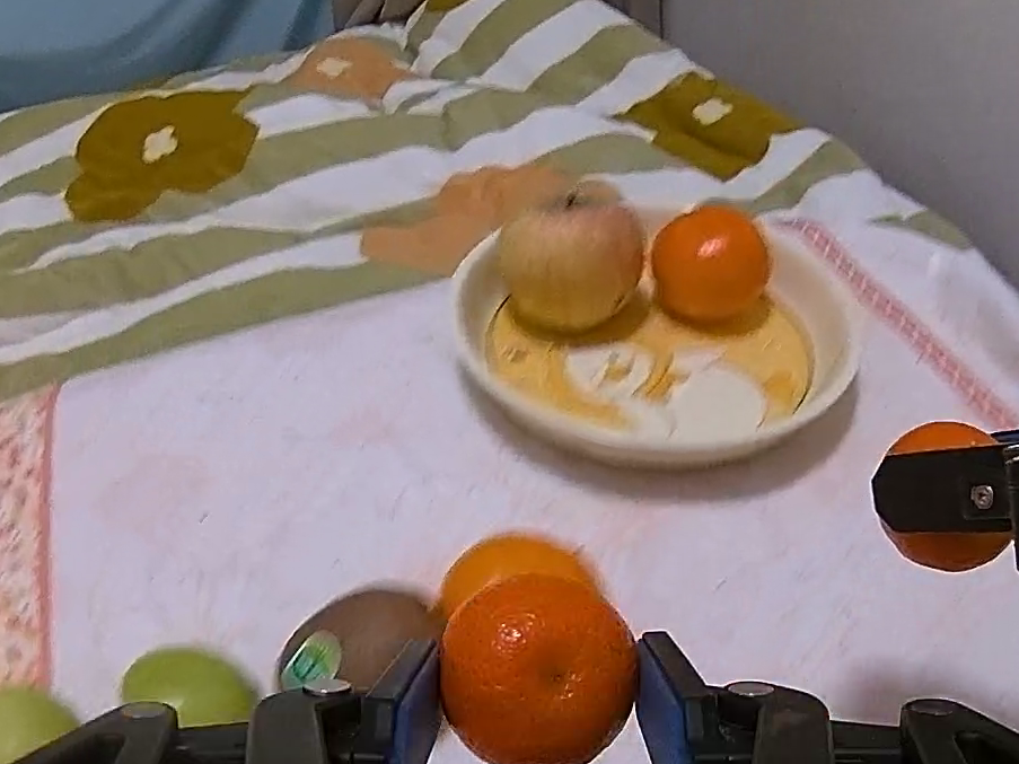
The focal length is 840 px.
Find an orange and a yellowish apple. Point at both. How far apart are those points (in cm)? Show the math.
Orange: at (711, 264), depth: about 40.2 cm
Yellowish apple: at (570, 258), depth: about 37.9 cm
Gap in the image plane: about 7.1 cm
Depth gap = 40.2 - 37.9 = 2.3 cm
Straight-line distance = sqrt(gap in the image plane^2 + depth gap^2) = sqrt(7.1^2 + 2.3^2) = 7.5 cm
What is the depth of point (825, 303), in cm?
41.0
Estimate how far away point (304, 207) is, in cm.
84.7
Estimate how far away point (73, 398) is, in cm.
39.9
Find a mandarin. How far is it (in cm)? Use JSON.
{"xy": [539, 665], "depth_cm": 13.3}
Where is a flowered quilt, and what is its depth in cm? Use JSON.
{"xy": [161, 168], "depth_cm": 88.0}
